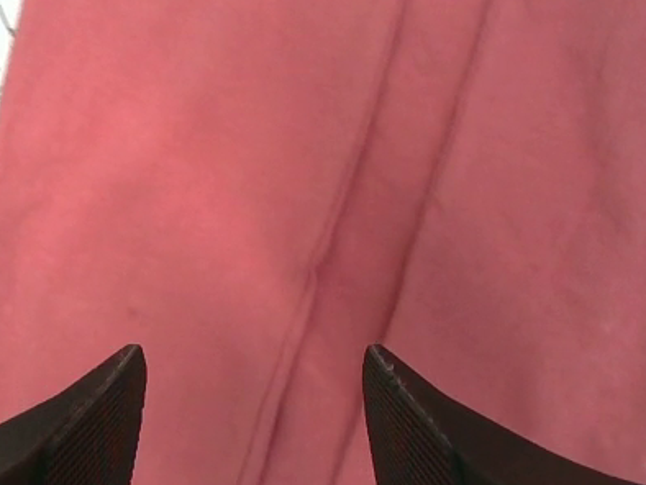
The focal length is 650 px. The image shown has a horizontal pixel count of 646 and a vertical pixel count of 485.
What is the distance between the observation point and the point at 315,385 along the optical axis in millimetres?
227

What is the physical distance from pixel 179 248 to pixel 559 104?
134 millimetres

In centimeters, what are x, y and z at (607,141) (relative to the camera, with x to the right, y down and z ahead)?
(8.7, -3.1, 20.9)

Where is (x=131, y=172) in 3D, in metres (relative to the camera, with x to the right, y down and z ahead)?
(-0.070, -0.026, 0.233)

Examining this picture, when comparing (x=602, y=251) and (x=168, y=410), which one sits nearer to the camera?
(x=602, y=251)

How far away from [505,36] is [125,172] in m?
0.137

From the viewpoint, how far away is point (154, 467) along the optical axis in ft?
0.764

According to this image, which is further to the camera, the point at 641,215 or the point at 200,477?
the point at 200,477

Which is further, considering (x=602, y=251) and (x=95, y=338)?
(x=95, y=338)

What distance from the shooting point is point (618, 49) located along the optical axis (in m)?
0.205

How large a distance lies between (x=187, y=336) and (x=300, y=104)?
9.2cm

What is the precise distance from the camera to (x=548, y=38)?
208 mm

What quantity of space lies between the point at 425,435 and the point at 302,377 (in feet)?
0.447

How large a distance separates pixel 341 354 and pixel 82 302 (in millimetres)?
99

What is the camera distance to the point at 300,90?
224 mm

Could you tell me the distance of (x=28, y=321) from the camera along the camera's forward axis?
0.784 ft

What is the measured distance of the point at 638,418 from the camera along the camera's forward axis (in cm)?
21.2

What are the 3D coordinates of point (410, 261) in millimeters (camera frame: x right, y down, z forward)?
(29, 7, 221)

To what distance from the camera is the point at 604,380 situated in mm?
213

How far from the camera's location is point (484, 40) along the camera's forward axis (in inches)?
8.33
